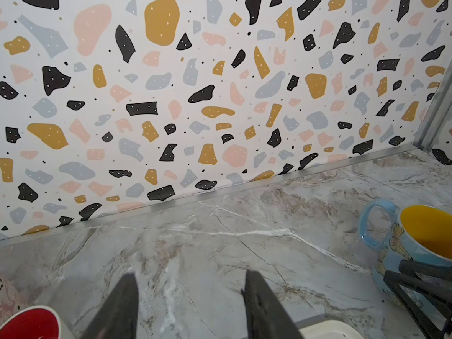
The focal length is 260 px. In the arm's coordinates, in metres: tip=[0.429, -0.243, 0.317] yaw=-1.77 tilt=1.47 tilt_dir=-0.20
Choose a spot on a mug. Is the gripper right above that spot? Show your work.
Mug: at (434, 235)
Going straight down, the gripper lands: below the image
Error right in the image ≈ 0.322 m
Error up in the image ≈ 0.175 m
Image right, in the arm's axes = (cos(yaw), sin(yaw)) = (cos(-1.77), sin(-1.77)) = (-0.198, -0.980)
Image up, in the arm's axes = (-sin(yaw), cos(yaw)) = (0.980, -0.198)
Move = error right × image right + error up × image up = 0.322 × (-0.198, -0.980) + 0.175 × (0.980, -0.198) = (0.108, -0.350) m
Target = tip + move = (0.429, -0.243) + (0.108, -0.350) = (0.537, -0.593) m
Distance to move = √(0.108² + (-0.350)²) = 0.366 m
Lined up (within 0.02 m)? 0.366 ≥ 0.02, so no
